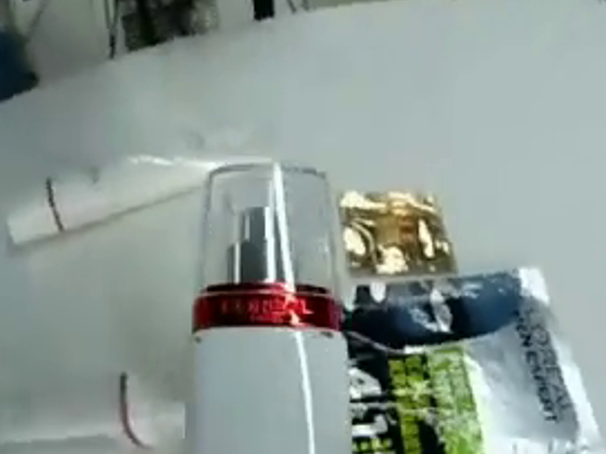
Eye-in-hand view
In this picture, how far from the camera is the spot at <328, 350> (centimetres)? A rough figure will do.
10 centimetres

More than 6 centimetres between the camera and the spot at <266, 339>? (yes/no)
Yes

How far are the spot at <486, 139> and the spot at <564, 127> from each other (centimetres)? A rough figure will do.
9 centimetres

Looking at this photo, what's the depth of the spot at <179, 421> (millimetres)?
181 millimetres

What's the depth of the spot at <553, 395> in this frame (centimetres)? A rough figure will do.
20 centimetres

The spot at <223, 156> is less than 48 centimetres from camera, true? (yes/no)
Yes

